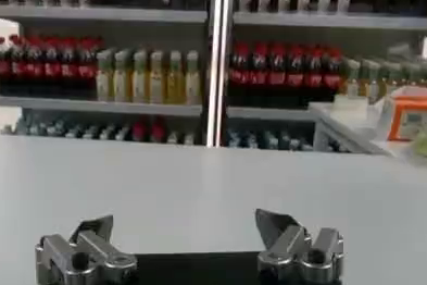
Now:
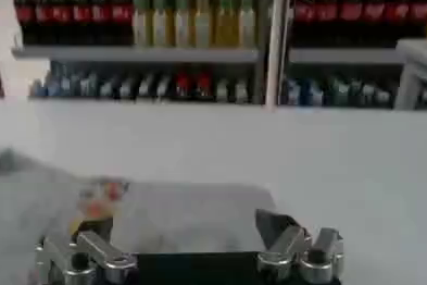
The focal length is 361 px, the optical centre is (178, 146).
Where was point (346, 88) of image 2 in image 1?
[276, 141]
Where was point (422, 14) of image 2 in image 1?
[332, 83]
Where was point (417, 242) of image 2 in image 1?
[230, 217]
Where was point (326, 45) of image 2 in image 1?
[257, 104]
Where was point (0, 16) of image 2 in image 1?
out of view
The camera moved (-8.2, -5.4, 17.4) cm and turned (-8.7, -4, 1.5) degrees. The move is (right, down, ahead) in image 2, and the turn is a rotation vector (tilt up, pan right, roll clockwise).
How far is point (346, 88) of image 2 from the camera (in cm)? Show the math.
Same point in image 1: (276, 141)
Lens distortion: small
Without the rotation = (276, 141) rotated by (8.7, 4, -1.5) degrees = (304, 82)
Parallax in x = 304 - 346 = -42 px
Pixels from centre = 304 - 178 = 126 px
Depth = (focal length * move right - pixels from centre * move ahead) / parallax = (361 * (-8.2) - 126 * 17.4) / (-42) = (-2960.2 - 2192.4) / (-42) = -5152.6 / (-42) = 122.7 cm
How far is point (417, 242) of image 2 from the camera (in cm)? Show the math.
Same point in image 1: (230, 217)
Lens distortion: small
Without the rotation = (230, 217) rotated by (8.7, 4, -1.5) degrees = (256, 160)
Parallax in x = 256 - 417 = -161 px
Pixels from centre = 256 - 178 = 78 px
Depth = (focal length * move right - pixels from centre * move ahead) / parallax = (361 * (-8.2) - 78 * 17.4) / (-161) = (-2960.2 - 1357.2) / (-161) = -4317.4 / (-161) = 26.8 cm
